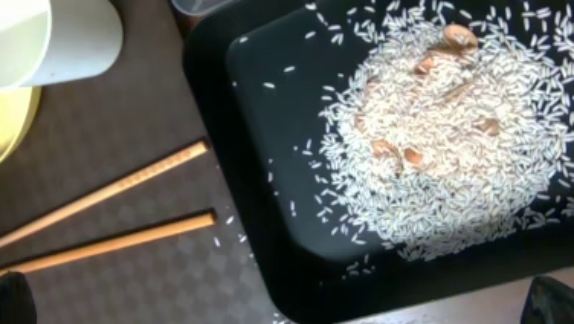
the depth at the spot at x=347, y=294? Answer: That's 30.5 cm.
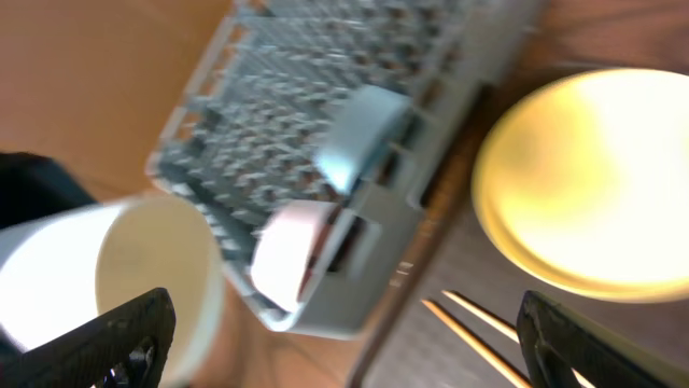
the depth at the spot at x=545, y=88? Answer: That's 33.6 cm.
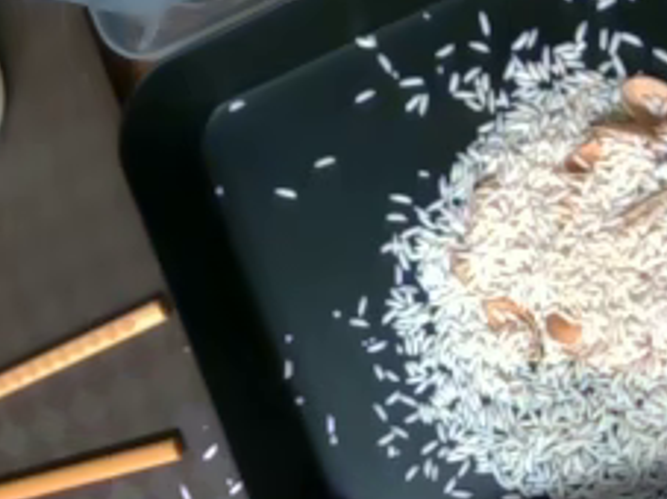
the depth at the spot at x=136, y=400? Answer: That's 33.0 cm.
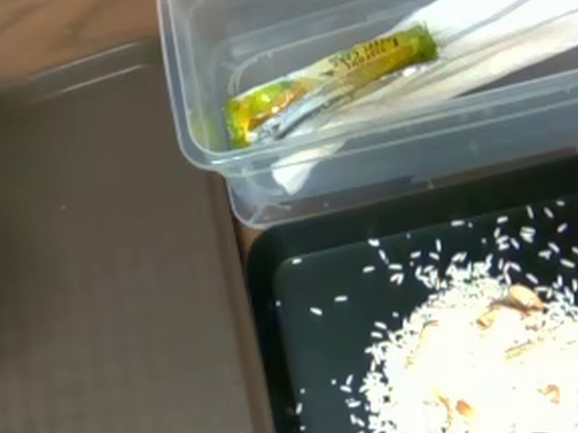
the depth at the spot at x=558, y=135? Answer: That's 39.8 cm.
